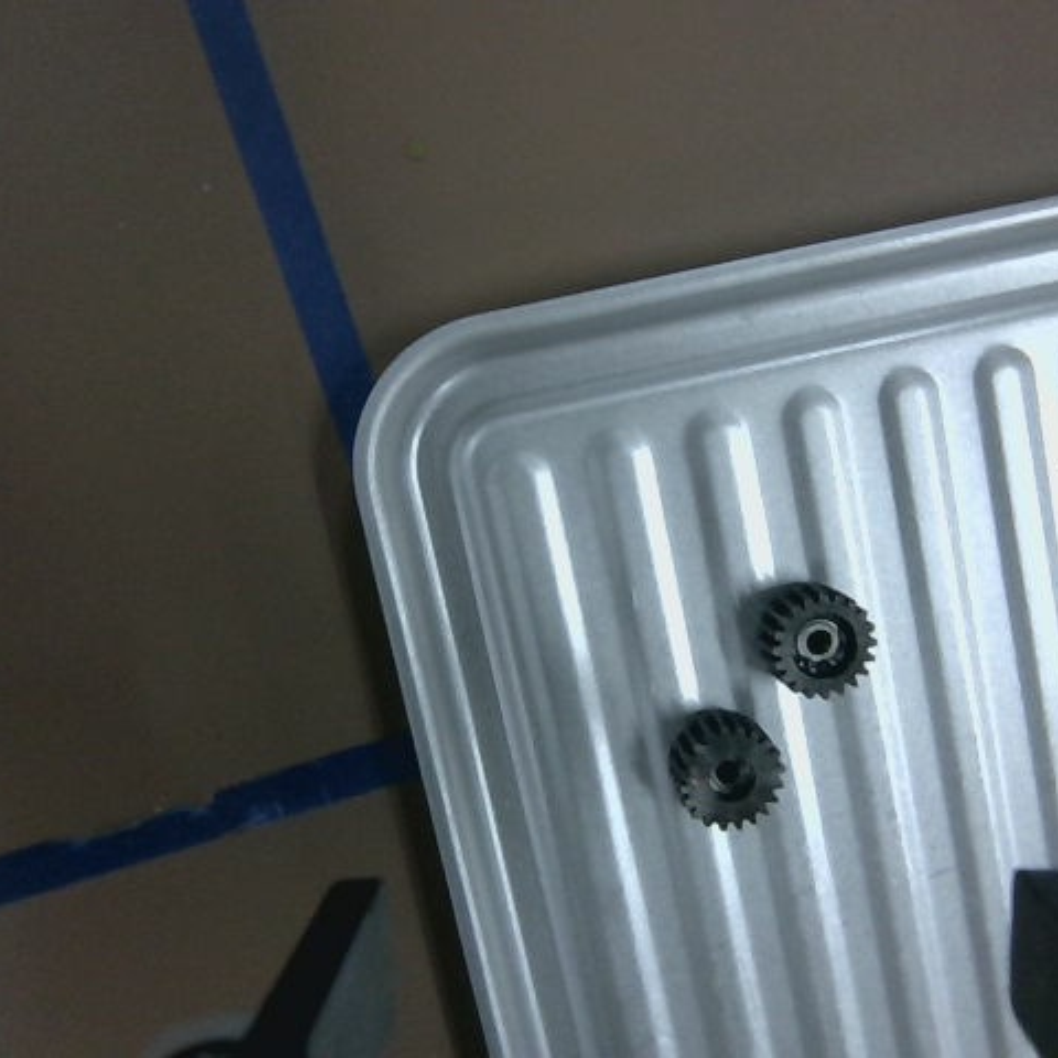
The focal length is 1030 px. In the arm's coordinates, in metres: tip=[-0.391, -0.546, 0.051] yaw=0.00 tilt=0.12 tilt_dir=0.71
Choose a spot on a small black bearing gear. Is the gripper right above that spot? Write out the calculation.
Small black bearing gear: at (728, 770)
Where the gripper would land: (653, 800)
Gap right in the picture ≈ 0.015 m
Gap up in the picture ≈ 0.007 m
Picture right, in the arm's axes = (cos(yaw), sin(yaw)) = (cos(0.00), sin(0.00)) = (1.000, 0.000)
Picture up, in the arm's axes = (-sin(yaw), cos(yaw)) = (0.000, 1.000)
Move = gap right · picture right + gap up · picture up = 0.015 · (1.000, 0.000) + 0.007 · (0.000, 1.000) = (0.015, 0.007) m
Target = tip + move = (-0.391, -0.546) + (0.015, 0.007) = (-0.376, -0.539) m
Distance to move = √(0.015² + 0.007²) = 0.017 m
Lined up (within 0.02 m)? 0.017 < 0.02, so yes
